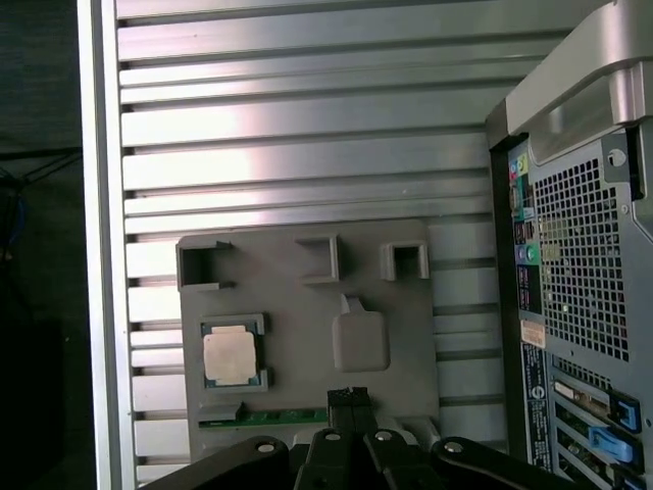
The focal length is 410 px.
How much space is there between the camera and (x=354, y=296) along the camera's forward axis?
351 millimetres

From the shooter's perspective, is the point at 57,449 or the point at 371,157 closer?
the point at 371,157

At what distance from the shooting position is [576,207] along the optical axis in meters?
0.245

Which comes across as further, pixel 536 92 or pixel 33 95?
pixel 33 95

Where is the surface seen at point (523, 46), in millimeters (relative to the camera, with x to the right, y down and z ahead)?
(177, -180, 356)

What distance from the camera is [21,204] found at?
1.215 metres

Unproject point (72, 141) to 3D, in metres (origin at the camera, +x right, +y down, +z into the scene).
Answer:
(-0.788, -0.338, 1.256)

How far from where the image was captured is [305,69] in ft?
1.193

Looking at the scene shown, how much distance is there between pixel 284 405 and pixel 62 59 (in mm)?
1413

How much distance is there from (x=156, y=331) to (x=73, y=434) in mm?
1138

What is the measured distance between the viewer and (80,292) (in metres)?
1.224

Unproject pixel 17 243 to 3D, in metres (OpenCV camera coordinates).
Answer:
(-0.948, -0.018, 1.238)

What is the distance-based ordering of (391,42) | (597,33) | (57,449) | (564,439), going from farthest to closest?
(57,449), (391,42), (564,439), (597,33)

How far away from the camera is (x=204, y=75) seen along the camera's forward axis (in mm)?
367

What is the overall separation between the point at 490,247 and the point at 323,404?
19.9cm

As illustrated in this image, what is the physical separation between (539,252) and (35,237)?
1.412 metres

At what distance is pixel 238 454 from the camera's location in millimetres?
99

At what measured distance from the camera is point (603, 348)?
231mm

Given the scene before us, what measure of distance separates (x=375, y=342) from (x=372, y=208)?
0.171 metres

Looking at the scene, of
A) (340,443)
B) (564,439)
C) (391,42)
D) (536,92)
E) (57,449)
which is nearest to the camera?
(340,443)

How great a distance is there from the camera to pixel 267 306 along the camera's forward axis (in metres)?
0.353

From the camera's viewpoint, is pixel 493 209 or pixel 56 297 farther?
pixel 56 297

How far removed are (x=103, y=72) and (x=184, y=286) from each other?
0.223 metres
